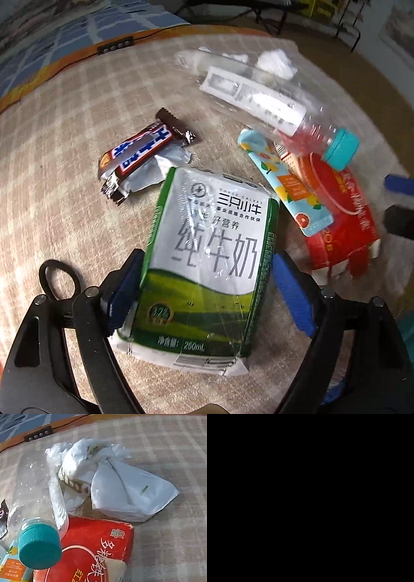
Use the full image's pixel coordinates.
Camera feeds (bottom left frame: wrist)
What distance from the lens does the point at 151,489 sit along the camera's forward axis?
0.202 meters

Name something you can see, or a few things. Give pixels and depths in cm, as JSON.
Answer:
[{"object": "teal cap", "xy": [39, 545], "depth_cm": 12.1}]

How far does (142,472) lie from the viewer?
0.712 feet

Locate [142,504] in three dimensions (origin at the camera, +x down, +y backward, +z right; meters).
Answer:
(0.005, -0.190, 0.039)

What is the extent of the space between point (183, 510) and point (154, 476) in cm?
5.0

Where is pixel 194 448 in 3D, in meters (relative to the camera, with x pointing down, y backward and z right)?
(-0.087, -0.276, 0.142)

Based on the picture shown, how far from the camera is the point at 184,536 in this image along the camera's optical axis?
174 mm

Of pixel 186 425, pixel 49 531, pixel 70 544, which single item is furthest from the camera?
pixel 186 425

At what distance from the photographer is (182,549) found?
16.4 cm

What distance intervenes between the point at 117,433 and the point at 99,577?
271 mm

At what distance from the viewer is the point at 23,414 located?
0.821m

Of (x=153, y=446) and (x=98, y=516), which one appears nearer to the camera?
(x=98, y=516)

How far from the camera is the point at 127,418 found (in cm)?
36.4

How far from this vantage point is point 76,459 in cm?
19.2

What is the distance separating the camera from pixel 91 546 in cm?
16.3

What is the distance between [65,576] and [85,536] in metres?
0.041

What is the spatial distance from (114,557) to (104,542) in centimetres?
1.8
